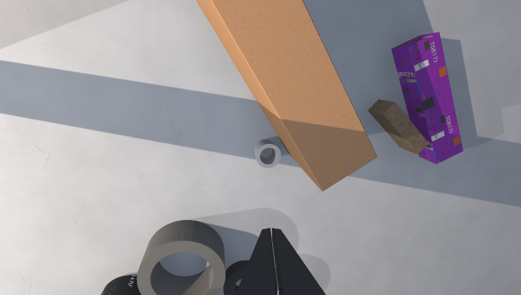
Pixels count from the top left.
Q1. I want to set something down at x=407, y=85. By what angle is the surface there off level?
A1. Approx. 90 deg.

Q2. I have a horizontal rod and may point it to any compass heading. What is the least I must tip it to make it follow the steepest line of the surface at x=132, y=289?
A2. Approx. 90 deg.

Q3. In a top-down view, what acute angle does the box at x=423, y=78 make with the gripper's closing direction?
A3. Approx. 65 deg.

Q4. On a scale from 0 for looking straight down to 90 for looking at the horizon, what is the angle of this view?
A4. Approx. 18 deg.

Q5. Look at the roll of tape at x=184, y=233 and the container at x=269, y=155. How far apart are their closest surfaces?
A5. Approx. 5 inches.

